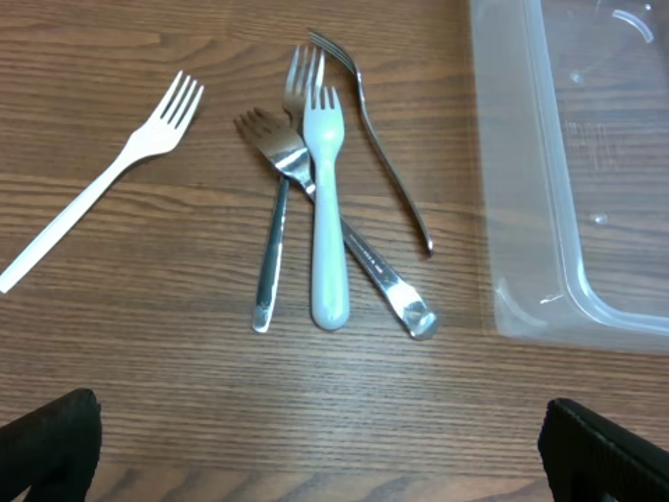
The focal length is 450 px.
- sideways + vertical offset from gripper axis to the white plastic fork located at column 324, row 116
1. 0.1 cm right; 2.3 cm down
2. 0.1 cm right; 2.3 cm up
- 2.
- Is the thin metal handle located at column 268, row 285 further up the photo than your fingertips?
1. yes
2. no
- 1.
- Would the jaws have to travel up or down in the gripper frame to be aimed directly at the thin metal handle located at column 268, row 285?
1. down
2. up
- 1.
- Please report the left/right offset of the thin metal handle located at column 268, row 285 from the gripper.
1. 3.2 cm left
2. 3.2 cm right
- 1.
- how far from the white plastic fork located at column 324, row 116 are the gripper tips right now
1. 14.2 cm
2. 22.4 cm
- 2.
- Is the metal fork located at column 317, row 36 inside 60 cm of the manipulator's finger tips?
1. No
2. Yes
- 2.
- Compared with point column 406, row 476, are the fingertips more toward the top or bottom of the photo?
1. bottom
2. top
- 2.
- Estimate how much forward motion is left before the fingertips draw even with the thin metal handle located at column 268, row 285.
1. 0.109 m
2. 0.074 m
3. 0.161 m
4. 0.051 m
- 3.
